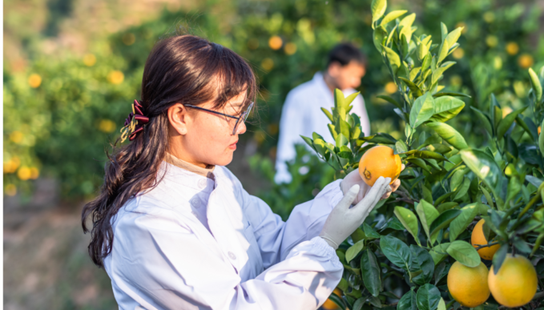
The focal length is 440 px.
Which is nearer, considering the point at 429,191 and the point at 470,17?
the point at 429,191

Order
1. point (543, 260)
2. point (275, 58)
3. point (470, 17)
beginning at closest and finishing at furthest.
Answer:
point (543, 260), point (470, 17), point (275, 58)

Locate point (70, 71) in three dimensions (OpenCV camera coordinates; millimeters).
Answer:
(-2282, -944, 5053)

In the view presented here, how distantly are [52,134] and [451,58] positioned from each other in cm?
425

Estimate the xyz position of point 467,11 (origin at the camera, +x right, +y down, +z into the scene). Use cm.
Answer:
(172, -126, 380)

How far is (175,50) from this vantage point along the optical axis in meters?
1.08

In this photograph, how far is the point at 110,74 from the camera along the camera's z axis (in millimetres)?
4923

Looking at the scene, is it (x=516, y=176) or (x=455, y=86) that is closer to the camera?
(x=516, y=176)

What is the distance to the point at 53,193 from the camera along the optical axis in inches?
232

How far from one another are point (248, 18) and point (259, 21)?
0.23 m

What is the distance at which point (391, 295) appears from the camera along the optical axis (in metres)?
1.03

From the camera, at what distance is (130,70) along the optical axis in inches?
219

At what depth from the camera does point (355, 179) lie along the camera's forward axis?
3.47 feet

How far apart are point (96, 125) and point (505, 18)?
415 centimetres

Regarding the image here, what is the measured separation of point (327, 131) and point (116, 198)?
1.96 m

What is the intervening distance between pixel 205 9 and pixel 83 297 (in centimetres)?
388

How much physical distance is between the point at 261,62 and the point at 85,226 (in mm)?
3993

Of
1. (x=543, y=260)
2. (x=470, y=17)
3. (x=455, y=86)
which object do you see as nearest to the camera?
(x=543, y=260)

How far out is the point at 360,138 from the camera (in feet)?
3.61

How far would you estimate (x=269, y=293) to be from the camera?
0.89 meters

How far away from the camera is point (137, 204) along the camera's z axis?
1000 millimetres

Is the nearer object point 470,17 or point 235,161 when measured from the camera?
point 470,17

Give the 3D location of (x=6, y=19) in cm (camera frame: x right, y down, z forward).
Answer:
(-1111, -567, 1873)
